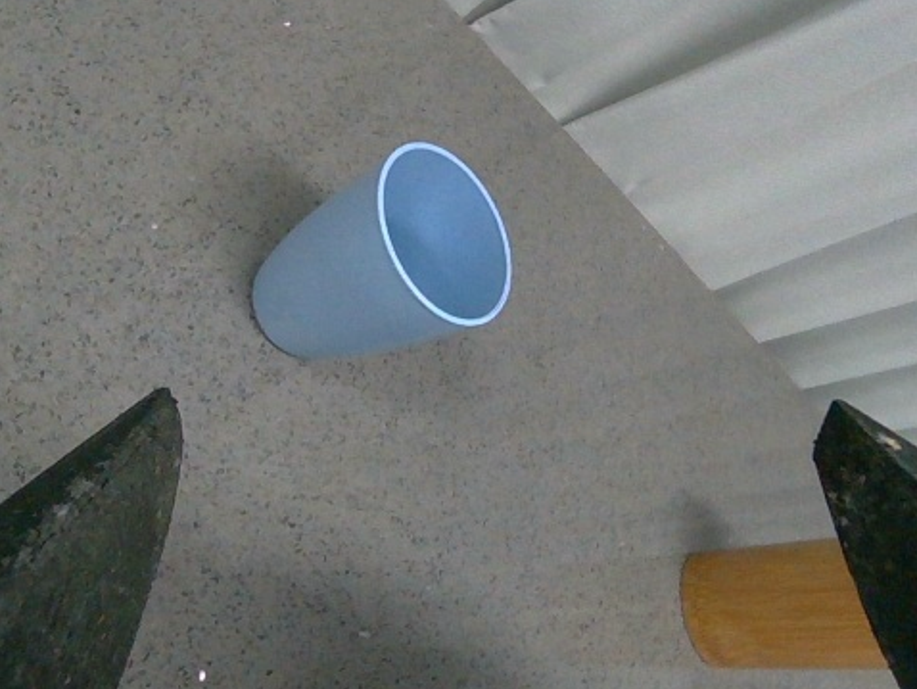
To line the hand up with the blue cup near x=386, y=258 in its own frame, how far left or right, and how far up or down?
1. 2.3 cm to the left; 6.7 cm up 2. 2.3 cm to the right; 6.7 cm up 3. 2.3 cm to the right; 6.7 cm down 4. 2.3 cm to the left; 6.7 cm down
4
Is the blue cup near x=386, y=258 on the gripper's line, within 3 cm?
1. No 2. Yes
1
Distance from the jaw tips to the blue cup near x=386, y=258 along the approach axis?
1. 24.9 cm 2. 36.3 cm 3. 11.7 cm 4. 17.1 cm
4
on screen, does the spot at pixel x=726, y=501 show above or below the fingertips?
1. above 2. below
2
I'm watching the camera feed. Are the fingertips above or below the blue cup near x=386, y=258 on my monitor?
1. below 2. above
1
